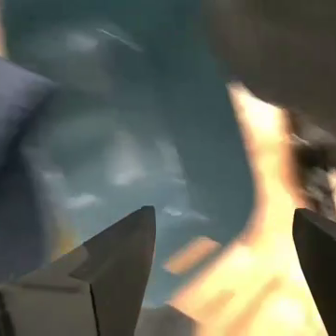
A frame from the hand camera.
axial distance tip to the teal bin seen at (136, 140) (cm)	25.9
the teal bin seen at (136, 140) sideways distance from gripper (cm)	left 9.1
